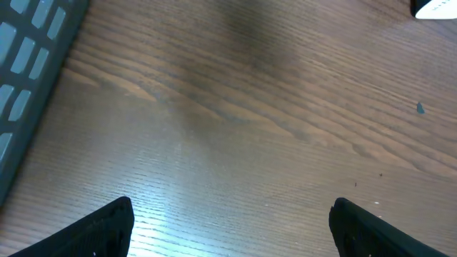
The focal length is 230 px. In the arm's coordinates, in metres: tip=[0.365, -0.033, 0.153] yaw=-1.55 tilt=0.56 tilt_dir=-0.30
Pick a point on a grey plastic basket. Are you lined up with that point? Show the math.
Grey plastic basket: pixel (40, 22)
Spot straight below the gripper: (200, 169)
Error right in the picture ≈ -0.124 m
Error up in the picture ≈ 0.116 m
Picture right, in the arm's axes = (cos(yaw), sin(yaw)) = (cos(-1.55), sin(-1.55)) = (0.021, -1.000)
Picture up, in the arm's axes = (-sin(yaw), cos(yaw)) = (1.000, 0.021)
Move = error right × picture right + error up × picture up = -0.124 × (0.021, -1.000) + 0.116 × (1.000, 0.021) = (0.113, 0.126) m
New position = tip + move = (0.365, -0.033) + (0.113, 0.126) = (0.478, 0.093) m
Length of the move = √(0.113² + 0.126²) = 0.169 m
Lined up (within 0.02 m)? 0.169 ≥ 0.02, so no
